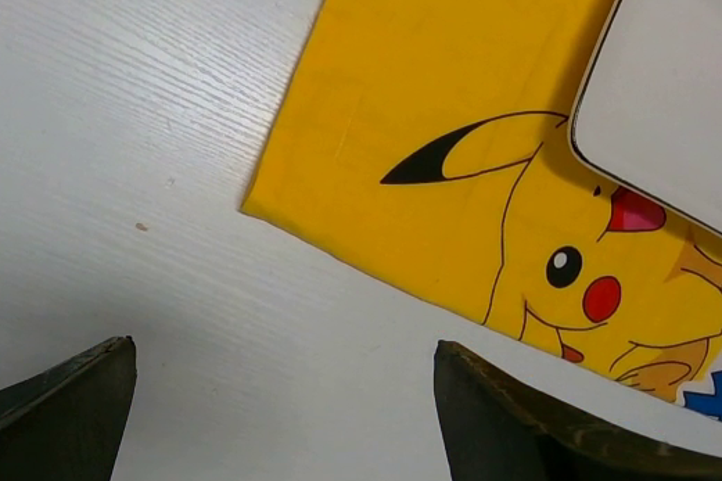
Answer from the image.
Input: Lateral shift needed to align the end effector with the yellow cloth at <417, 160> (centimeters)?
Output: right by 7.4cm
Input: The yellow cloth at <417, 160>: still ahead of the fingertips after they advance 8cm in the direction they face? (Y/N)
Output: Y
